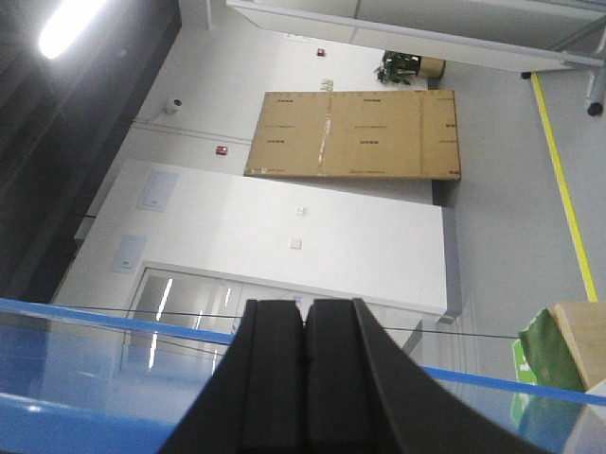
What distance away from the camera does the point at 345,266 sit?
145.64 inches

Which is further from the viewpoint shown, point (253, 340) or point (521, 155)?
point (521, 155)

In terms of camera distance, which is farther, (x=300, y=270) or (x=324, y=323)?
(x=300, y=270)

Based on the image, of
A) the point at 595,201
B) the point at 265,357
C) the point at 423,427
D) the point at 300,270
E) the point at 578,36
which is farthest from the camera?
the point at 300,270

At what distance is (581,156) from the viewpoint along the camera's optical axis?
7.224 ft

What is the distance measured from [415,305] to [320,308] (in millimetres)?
3590

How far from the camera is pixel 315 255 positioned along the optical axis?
3760 mm

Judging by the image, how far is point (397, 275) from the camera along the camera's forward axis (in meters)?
3.644

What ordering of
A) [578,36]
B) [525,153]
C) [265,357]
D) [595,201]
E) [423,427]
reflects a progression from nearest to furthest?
[423,427] < [265,357] < [595,201] < [578,36] < [525,153]

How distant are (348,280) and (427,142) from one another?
62.46 inches

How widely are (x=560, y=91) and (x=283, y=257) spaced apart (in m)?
2.212

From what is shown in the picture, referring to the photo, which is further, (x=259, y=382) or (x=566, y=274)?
(x=566, y=274)

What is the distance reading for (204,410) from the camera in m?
0.077

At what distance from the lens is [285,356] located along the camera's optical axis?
91 mm

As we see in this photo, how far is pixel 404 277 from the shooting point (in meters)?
3.634

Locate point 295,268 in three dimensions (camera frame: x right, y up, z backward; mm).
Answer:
(-44, -453, -3702)

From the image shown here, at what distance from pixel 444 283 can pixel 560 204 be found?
142.3 cm

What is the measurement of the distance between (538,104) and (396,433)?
3.021m

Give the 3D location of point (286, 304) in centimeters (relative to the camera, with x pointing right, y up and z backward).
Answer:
(-0.3, -2.2, -10.9)

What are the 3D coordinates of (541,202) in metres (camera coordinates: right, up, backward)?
(1.290, 0.044, -2.537)

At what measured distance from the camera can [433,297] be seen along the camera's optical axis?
3543 mm

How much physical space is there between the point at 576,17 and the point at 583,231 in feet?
3.331

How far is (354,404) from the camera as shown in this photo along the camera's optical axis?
0.267 feet
